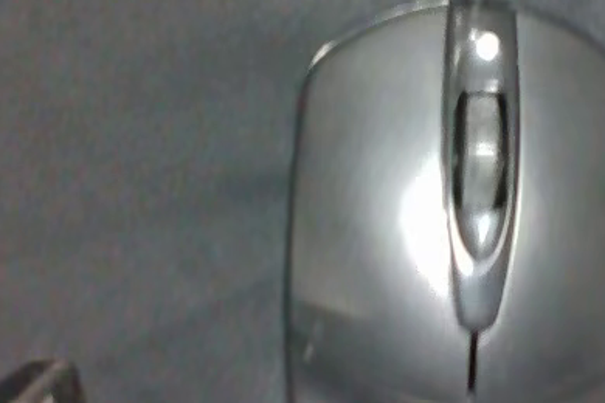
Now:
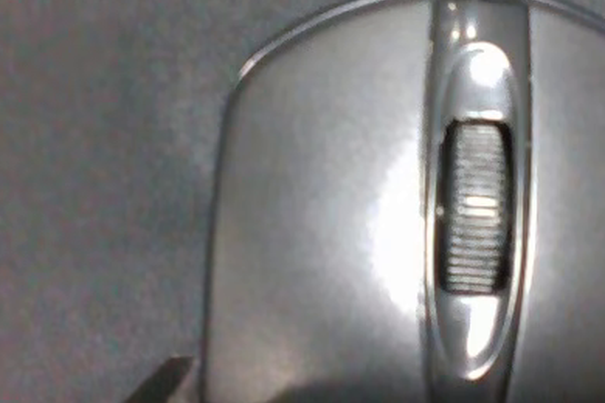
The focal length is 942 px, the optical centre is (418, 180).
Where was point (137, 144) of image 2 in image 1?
[207, 131]
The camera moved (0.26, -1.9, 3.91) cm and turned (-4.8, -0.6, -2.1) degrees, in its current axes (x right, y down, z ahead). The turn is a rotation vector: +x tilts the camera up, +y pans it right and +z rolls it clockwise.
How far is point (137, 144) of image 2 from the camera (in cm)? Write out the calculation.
Match in image 1: (207, 131)
Lens distortion: small
Corrected for the turn = (207, 131) rotated by (4.8, 0.6, 2.1) degrees = (219, 44)
Disparity in y = 44 - 144 = -100 px
Pixels from centre = 44 - 180 = -136 px
Depth = (focal length * move down - pixels from centre * move ahead) / disparity = (942 * (-1.9) - (-136) * 3.91) / (-100) = (-1789.8 - (-531.76)) / (-100) = -1258.04 / (-100) = 12.6 cm
